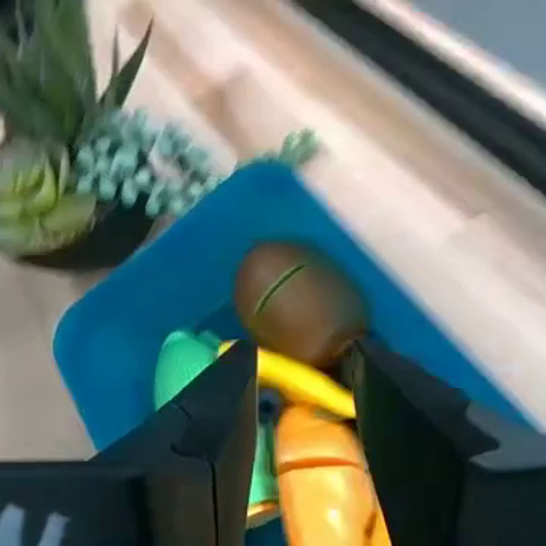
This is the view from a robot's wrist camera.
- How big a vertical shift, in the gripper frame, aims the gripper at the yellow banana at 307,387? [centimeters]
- 5.4 centimetres down
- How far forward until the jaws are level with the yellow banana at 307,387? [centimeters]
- 7.0 centimetres
